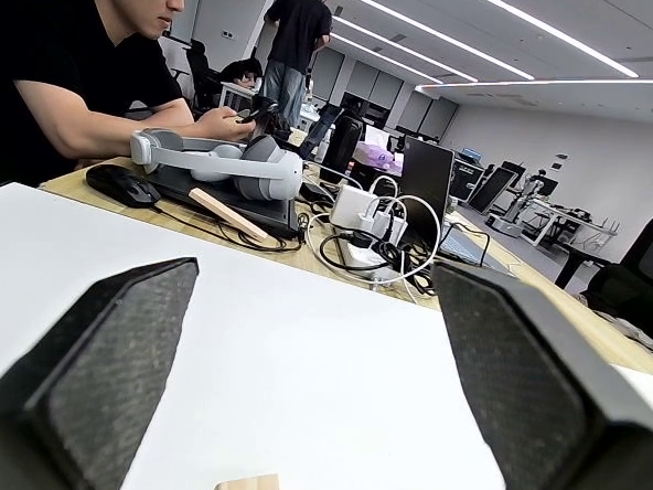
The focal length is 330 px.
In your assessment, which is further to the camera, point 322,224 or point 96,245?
point 322,224

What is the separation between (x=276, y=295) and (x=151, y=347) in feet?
1.02

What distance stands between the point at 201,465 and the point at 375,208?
494 millimetres

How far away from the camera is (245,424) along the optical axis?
0.734 ft

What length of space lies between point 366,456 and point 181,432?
0.431 feet

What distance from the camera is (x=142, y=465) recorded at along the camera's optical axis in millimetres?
178

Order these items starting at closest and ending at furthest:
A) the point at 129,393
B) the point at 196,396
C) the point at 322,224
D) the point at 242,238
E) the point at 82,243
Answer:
the point at 129,393, the point at 196,396, the point at 82,243, the point at 242,238, the point at 322,224

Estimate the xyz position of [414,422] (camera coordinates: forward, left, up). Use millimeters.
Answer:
(287, -76, -155)

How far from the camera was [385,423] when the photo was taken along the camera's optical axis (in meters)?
0.27

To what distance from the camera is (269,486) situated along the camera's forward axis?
178 mm

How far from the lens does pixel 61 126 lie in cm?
53.2

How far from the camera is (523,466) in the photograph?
6.1 cm

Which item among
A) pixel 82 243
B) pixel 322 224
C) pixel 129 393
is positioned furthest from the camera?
pixel 322 224

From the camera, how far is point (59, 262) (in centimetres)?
29.5

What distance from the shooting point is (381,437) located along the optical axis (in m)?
0.26

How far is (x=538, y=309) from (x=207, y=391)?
233 millimetres

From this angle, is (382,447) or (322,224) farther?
(322,224)

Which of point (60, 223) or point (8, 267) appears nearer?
point (8, 267)

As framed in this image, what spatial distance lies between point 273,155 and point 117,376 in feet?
1.75

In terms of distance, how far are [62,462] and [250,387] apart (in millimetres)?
220

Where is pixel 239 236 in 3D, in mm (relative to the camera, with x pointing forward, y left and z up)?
(492, 129, 12)

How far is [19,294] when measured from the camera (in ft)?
0.81

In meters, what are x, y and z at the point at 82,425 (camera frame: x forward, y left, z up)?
(0.052, 0.040, -0.029)
